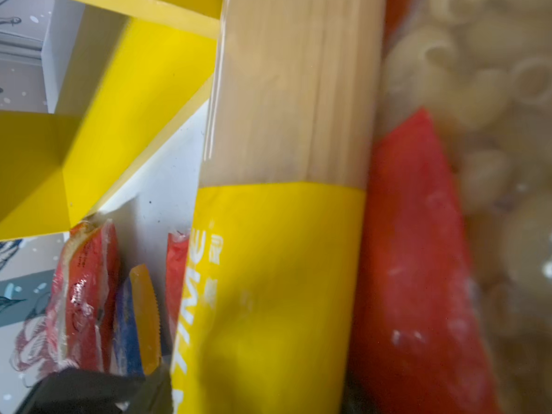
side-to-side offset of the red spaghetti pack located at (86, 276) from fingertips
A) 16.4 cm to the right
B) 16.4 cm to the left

B

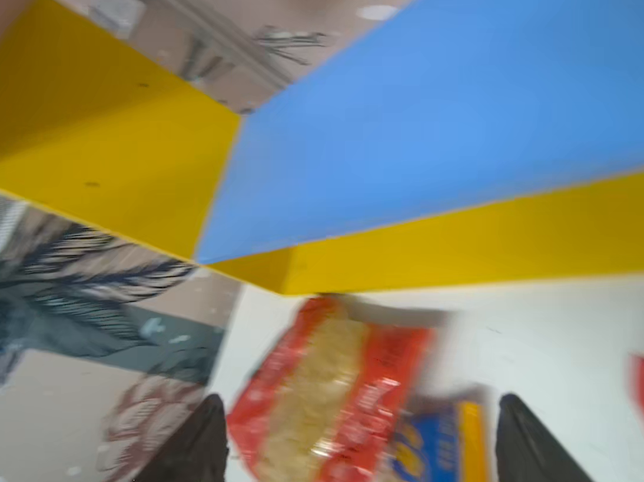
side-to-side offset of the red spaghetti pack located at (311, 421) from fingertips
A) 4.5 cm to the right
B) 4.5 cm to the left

B

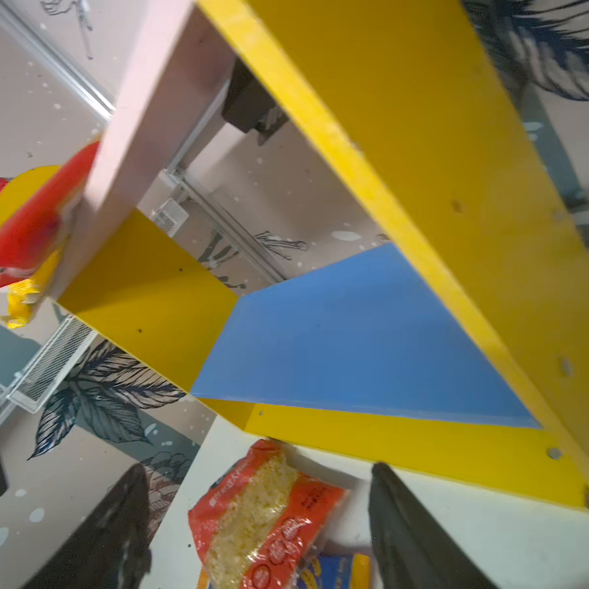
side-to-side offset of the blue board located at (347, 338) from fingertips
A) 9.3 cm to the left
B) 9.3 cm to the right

B

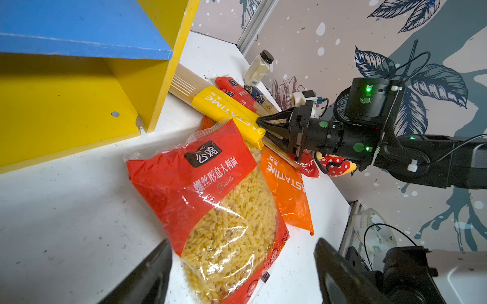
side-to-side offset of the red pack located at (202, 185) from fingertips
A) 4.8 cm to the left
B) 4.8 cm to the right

A

